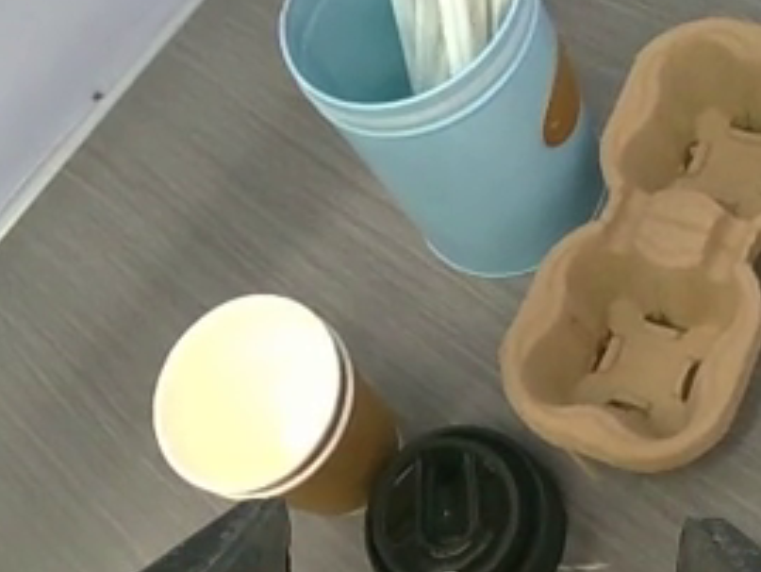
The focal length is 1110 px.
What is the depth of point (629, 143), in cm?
51.2
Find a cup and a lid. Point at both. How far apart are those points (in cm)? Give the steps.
Cup: pixel (264, 409), depth ≈ 46.5 cm
Lid: pixel (468, 522), depth ≈ 49.0 cm
Offset in the image plane ≈ 9.8 cm
Depth offset = 49.0 − 46.5 = 2.5 cm
Straight-line distance = √(offset in the image plane² + depth offset²) = √(9.8² + 2.5²) = 10.1 cm
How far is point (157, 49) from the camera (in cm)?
70.2
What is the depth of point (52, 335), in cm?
65.0
